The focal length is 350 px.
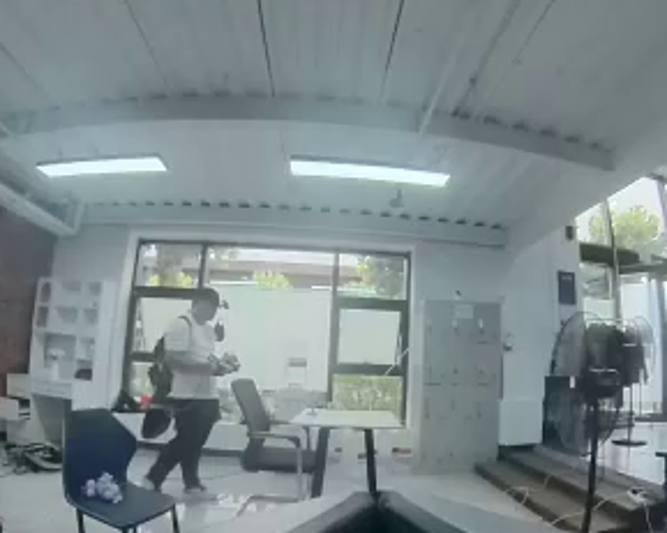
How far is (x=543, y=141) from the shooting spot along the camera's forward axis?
9.682 feet

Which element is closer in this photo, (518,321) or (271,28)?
(271,28)

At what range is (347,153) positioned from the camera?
373.0 cm

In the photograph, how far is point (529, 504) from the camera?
8.609ft

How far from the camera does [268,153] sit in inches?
149.77

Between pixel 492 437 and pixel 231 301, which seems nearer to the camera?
pixel 492 437

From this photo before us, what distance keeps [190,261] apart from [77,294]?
176.9 cm

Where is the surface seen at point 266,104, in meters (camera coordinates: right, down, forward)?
(-0.579, -1.381, 2.932)

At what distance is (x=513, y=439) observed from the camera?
399.6 centimetres

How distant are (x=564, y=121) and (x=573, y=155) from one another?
391mm

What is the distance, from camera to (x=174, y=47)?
2414 millimetres

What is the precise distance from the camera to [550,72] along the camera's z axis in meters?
2.29

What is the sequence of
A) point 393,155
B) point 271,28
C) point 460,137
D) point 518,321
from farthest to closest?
1. point 518,321
2. point 393,155
3. point 460,137
4. point 271,28

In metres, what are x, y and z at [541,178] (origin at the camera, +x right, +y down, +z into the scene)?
(2.385, -1.091, 3.695)

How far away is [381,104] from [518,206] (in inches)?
102.57

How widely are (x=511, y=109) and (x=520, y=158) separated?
79.9 cm

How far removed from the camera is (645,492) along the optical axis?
6.415 feet

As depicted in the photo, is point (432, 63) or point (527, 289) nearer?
point (432, 63)

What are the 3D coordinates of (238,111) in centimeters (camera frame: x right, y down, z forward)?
(-80.7, -131.7, 291.2)

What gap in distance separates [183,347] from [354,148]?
100.27 inches

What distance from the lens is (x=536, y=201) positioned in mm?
4252

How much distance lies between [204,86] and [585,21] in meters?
2.89

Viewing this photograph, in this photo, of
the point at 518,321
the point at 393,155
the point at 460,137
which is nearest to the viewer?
the point at 460,137
